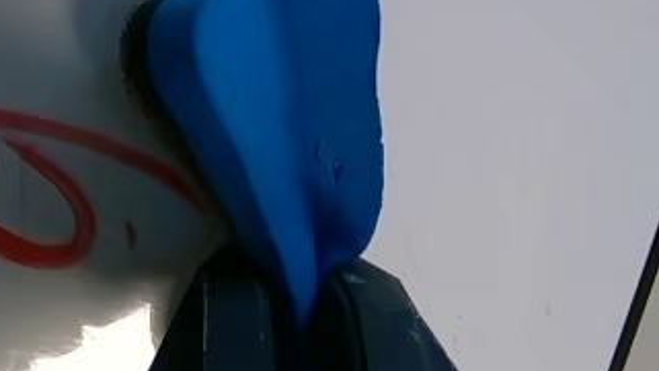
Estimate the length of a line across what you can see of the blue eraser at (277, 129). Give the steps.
True size ≈ 3.0 cm
Edge pixels: (204, 178), (377, 64)
Apparent size = √((377 − 204)² + (178 − 64)²) = 207 px
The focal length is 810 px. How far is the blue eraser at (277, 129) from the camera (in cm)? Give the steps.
Depth = focal length × true size ÷ apparent size = 810 × 3.0 ÷ 207 = 11.7 cm
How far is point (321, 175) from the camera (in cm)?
11.3
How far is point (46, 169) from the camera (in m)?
0.122
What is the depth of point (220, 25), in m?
0.100
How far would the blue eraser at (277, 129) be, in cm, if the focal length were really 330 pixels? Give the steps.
Depth = focal length × true size ÷ apparent size = 330 × 3.0 ÷ 207 = 4.8 cm
